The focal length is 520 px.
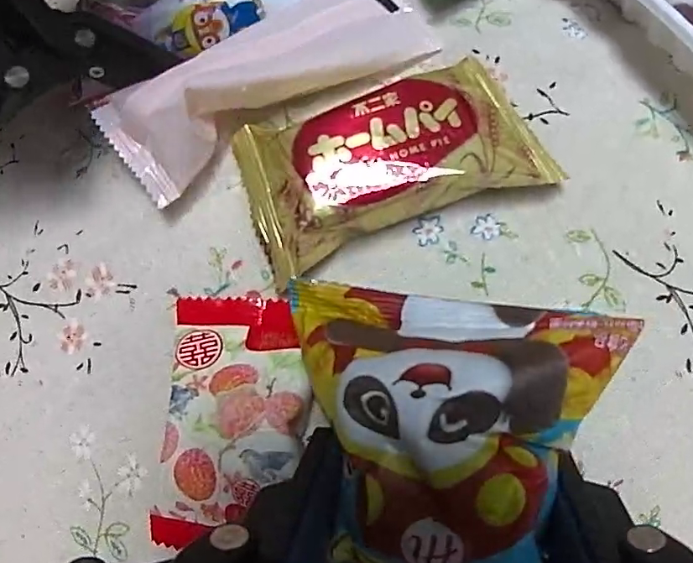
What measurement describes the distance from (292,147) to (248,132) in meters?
0.018

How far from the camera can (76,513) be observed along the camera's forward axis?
4.89 inches

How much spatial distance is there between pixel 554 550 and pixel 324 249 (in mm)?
91

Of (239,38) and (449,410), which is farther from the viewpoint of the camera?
(239,38)

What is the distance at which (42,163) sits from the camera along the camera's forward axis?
16.9cm

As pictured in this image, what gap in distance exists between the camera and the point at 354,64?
14.4cm

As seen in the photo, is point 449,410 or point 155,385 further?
point 155,385

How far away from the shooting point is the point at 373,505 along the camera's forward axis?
86mm

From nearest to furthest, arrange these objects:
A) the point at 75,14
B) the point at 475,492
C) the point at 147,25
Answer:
the point at 475,492 < the point at 75,14 < the point at 147,25

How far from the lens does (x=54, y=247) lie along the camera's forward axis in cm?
15.4

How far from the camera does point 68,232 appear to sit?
0.156 meters

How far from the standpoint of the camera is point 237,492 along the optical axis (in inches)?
4.55

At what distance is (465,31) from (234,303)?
0.121 meters

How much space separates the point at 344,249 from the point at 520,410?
0.071 meters

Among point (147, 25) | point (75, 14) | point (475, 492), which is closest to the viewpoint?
point (475, 492)

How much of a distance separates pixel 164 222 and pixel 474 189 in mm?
92

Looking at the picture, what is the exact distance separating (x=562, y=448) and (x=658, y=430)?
0.159 ft

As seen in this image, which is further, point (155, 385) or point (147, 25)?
point (147, 25)

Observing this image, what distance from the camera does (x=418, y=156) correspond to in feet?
0.428

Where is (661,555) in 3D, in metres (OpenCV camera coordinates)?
(0.045, 0.040, 0.057)

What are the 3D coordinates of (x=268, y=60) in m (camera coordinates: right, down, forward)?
(-0.025, -0.065, 0.143)

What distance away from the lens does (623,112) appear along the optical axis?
0.483ft

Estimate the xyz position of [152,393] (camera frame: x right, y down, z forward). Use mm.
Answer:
(-55, 30, 134)
